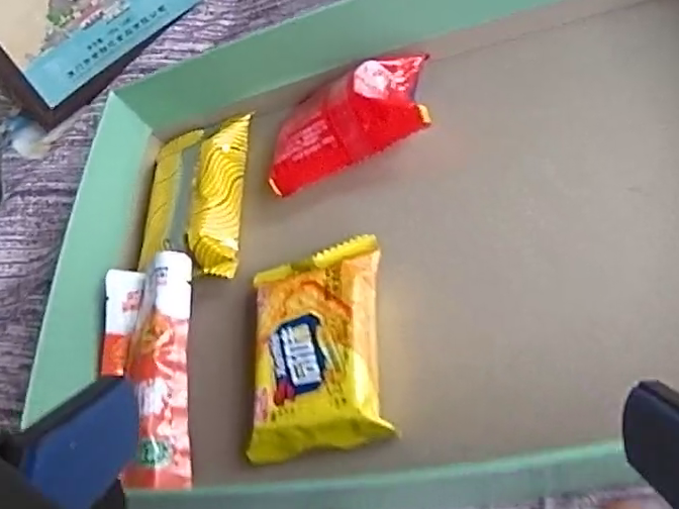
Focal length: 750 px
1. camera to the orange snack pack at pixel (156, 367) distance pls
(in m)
approximately 0.329 metres
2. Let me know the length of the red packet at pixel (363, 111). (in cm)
approximately 7.7 centimetres
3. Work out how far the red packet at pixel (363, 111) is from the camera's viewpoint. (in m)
approximately 0.349 metres
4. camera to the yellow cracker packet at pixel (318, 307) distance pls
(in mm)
approximately 309 millimetres
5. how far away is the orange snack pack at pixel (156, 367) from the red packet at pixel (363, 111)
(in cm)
approximately 15.3 centimetres
